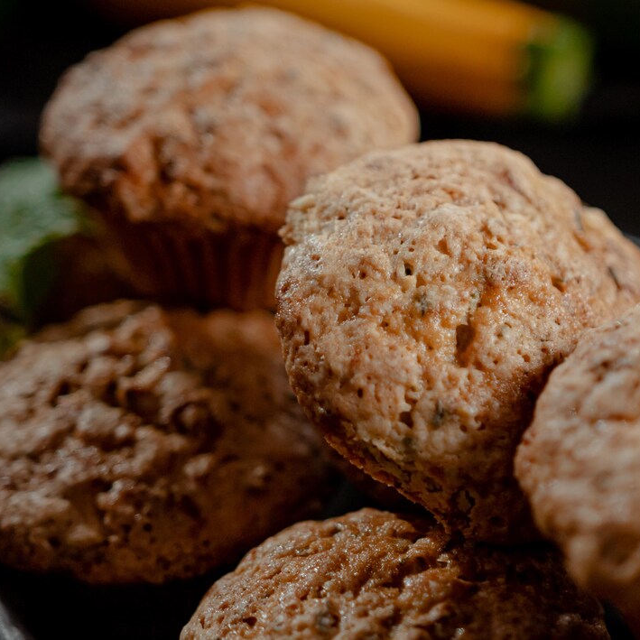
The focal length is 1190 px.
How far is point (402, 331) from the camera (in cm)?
19.5
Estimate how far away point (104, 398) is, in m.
0.244
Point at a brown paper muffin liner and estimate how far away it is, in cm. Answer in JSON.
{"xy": [201, 264], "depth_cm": 26.1}
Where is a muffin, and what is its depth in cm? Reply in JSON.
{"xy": [444, 315], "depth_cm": 19.6}
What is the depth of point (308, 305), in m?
0.198
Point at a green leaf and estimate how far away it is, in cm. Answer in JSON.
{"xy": [23, 231], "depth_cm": 28.9}
